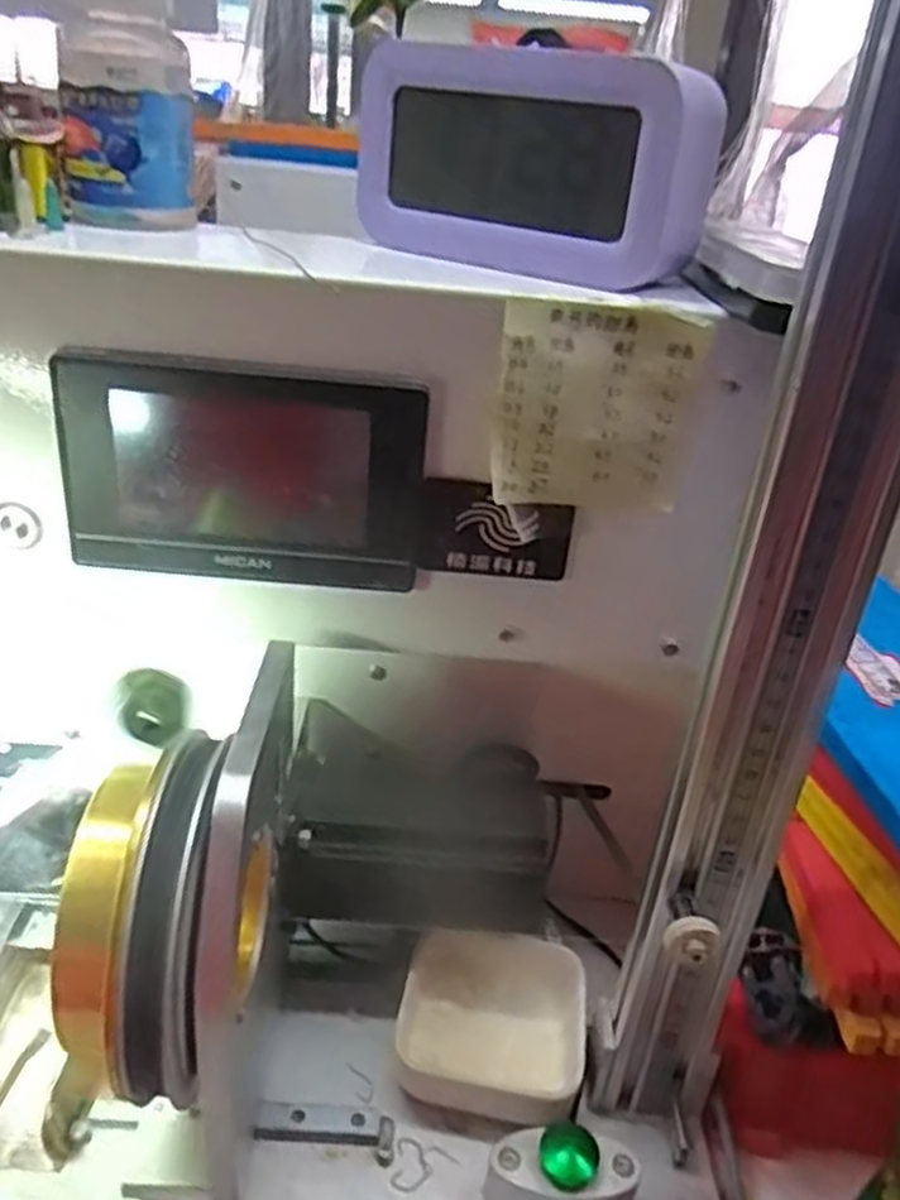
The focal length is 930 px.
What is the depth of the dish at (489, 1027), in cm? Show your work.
Edges: (489, 932), (489, 1119)
True size ≈ 8.5 cm
Size in pixels = 1119 - 932 = 187 px
Distance from the camera = focal length × true size / size in pixels = 930 × 8.5 / 187 = 42.3 cm
